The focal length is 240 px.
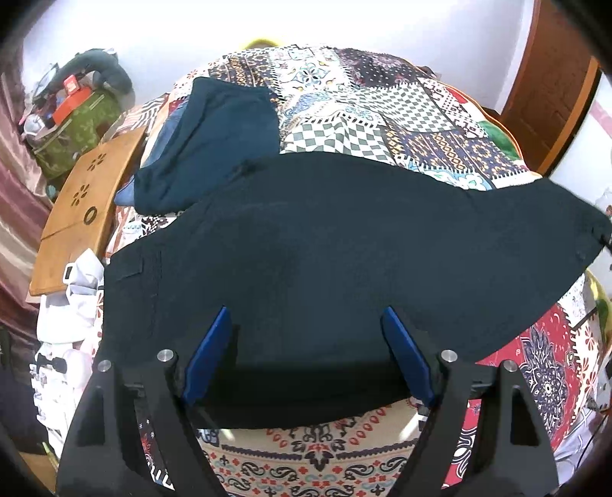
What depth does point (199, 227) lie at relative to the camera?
0.216 meters

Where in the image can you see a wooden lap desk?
[80,207]

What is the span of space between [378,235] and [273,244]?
7.8cm

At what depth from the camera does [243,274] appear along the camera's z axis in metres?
0.164

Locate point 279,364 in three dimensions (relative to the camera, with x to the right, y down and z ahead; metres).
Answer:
(-0.015, 0.065, 0.117)

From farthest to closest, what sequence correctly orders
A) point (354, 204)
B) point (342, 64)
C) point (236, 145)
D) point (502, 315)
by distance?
point (342, 64) → point (236, 145) → point (354, 204) → point (502, 315)

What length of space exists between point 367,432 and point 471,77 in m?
2.299

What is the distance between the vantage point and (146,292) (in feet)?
0.638

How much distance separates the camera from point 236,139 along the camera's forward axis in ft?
1.209

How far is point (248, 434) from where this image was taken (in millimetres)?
97

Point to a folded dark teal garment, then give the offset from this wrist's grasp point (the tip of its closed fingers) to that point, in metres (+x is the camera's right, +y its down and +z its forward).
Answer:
(214, 142), offset (-0.160, -0.216, 0.228)

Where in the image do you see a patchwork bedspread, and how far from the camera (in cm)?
(383,115), 36.1 cm

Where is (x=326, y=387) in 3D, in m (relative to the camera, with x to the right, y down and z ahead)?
(0.010, 0.074, 0.107)

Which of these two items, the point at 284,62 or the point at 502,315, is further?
the point at 284,62

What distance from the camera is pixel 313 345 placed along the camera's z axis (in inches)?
4.78

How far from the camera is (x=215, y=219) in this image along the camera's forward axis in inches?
8.31

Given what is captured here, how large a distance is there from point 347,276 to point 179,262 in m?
0.156

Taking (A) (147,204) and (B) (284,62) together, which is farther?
(B) (284,62)

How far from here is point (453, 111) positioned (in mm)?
400

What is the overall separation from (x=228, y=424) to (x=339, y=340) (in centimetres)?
8.3
